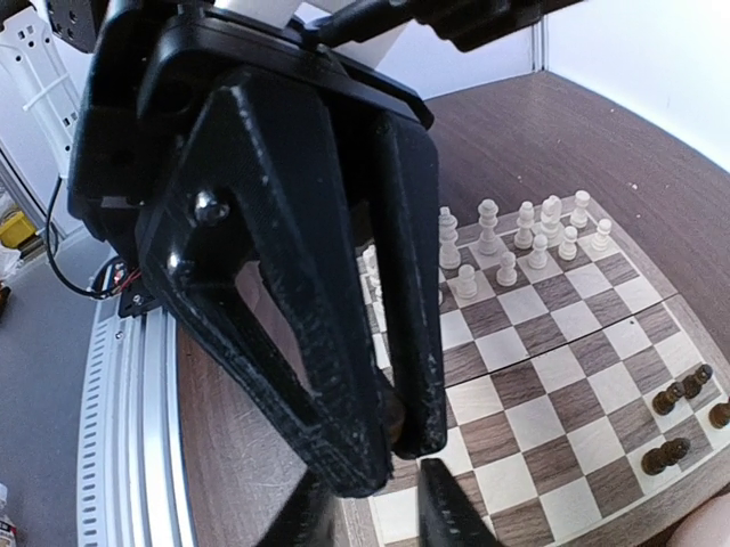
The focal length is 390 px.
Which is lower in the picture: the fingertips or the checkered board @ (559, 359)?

the fingertips

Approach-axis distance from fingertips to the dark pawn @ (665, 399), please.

roughly 7.4 cm

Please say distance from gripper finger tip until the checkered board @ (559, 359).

roughly 19.1 cm

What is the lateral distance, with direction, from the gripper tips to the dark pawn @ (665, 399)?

18.2 cm to the right

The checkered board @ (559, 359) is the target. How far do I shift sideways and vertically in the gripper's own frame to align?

12.5 cm to the right, then 6.3 cm down

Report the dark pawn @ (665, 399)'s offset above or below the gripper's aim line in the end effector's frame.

6.1 cm down

